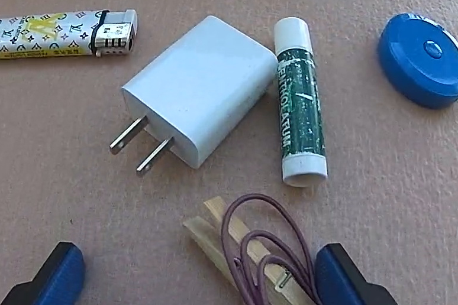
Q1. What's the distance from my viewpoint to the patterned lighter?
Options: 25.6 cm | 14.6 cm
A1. 14.6 cm

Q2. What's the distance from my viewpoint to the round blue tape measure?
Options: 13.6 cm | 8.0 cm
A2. 13.6 cm

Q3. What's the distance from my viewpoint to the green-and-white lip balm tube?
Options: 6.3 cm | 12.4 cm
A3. 12.4 cm

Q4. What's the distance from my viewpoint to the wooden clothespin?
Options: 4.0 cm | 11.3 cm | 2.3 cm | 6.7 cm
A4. 11.3 cm

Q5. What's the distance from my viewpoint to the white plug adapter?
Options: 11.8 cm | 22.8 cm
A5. 11.8 cm

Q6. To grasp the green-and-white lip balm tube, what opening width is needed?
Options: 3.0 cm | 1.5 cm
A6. 1.5 cm

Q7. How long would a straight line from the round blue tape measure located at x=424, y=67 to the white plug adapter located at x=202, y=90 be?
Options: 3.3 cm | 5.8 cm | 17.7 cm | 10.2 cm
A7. 10.2 cm

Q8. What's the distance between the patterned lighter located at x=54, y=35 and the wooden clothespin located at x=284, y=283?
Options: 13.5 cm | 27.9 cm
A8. 13.5 cm

